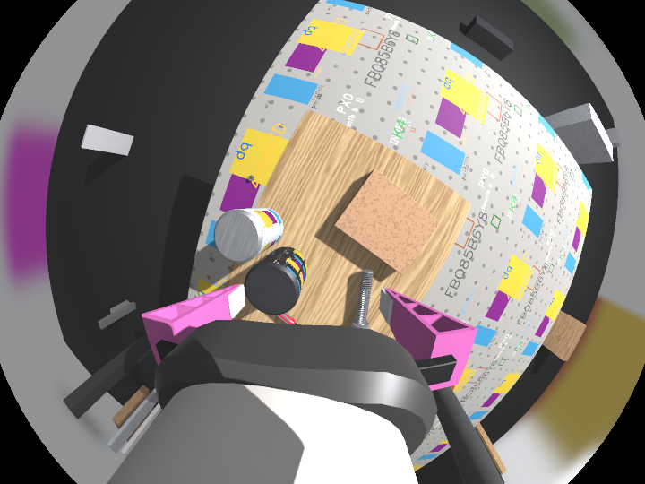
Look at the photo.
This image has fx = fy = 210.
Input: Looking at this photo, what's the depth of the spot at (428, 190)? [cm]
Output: Around 33.8 cm.
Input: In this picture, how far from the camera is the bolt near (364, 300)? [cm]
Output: Roughly 34.8 cm.
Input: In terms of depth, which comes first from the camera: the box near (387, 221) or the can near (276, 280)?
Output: That's the can.
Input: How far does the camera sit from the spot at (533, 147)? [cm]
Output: Around 30.3 cm.
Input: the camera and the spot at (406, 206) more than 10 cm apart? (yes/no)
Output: Yes
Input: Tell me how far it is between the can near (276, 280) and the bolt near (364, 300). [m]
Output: The distance is about 0.164 m.
